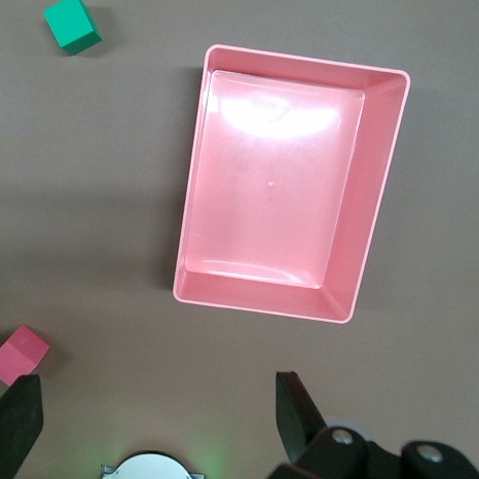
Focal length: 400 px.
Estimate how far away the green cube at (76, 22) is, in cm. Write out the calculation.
True size: about 5.3 cm
Edge pixels: (54, 34), (90, 15)
Size in pixels = sqrt((90 - 54)^2 + (34 - 15)^2) = 41 px
Distance from the camera = focal length * true size / size in pixels = 400 * 5.3 / 41 = 51.7 cm
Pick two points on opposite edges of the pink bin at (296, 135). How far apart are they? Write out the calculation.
True size: about 32.5 cm
Edge pixels: (273, 313), (309, 58)
Size in pixels = sqrt((309 - 273)^2 + (313 - 58)^2) = 258 px
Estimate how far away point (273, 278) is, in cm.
62.4
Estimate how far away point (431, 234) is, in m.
0.599
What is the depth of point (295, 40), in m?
0.545
